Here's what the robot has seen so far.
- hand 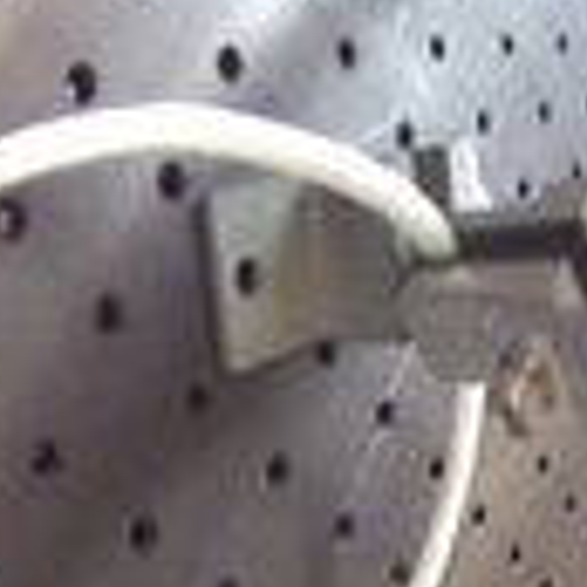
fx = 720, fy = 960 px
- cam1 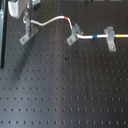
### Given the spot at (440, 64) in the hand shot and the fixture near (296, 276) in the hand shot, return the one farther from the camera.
the spot at (440, 64) in the hand shot

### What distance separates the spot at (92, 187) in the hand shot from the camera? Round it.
13 cm

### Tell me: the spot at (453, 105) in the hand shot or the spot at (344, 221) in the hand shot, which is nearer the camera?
the spot at (344, 221) in the hand shot

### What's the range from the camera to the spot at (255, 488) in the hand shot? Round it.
16 cm

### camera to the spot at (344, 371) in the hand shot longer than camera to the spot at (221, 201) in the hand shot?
yes

